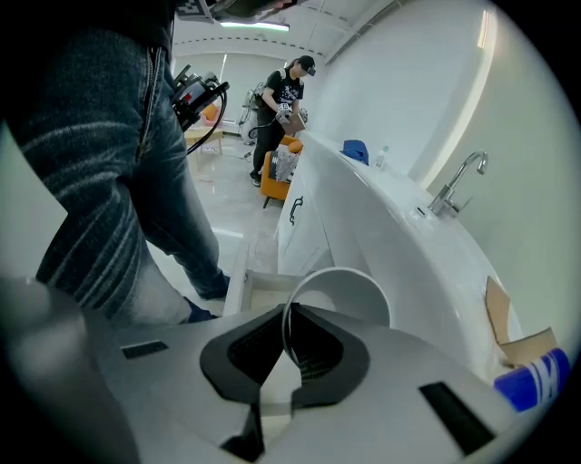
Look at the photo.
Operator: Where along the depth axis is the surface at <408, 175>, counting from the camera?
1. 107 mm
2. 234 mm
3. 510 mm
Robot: 3
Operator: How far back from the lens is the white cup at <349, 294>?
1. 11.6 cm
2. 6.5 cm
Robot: 1
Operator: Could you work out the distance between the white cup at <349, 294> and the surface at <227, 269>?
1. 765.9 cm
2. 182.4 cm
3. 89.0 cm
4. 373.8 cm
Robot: 3
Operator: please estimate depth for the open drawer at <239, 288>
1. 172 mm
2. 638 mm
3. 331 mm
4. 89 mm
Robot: 1
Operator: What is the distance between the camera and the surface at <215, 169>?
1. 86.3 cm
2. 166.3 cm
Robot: 2
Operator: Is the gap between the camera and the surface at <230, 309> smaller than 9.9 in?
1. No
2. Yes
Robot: 2
